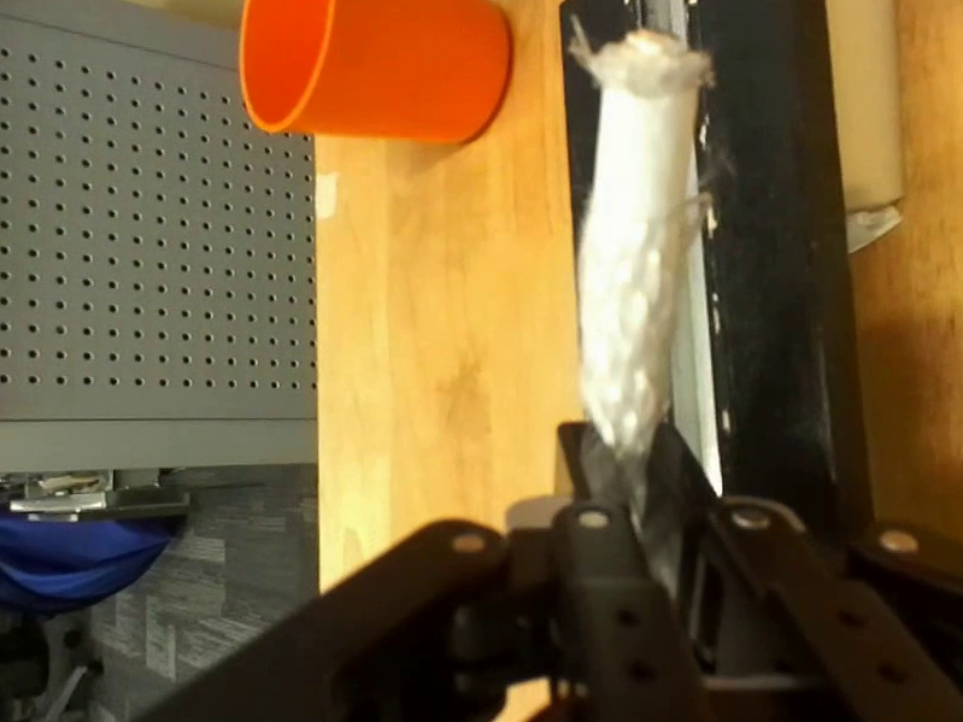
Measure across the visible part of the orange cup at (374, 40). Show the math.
Real span ~ 10.4 cm
Endpoints: (242, 33), (510, 49)
Span in the image = sqrt((510 - 242)**2 + (49 - 33)**2) = 268 px
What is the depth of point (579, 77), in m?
0.225
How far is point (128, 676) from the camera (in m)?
3.254
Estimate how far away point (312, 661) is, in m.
0.096
